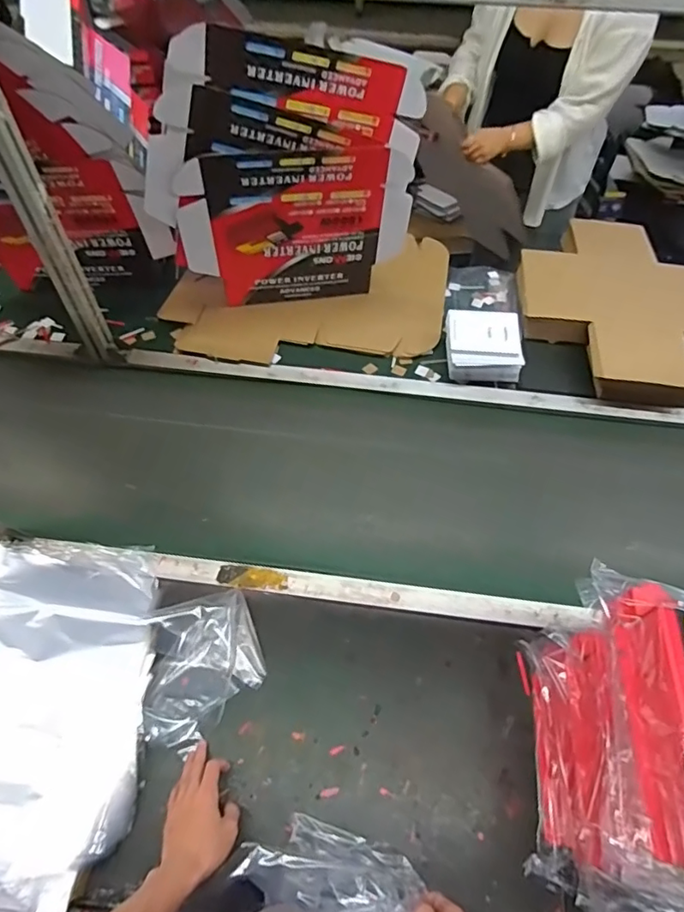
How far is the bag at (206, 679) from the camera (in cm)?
73.5
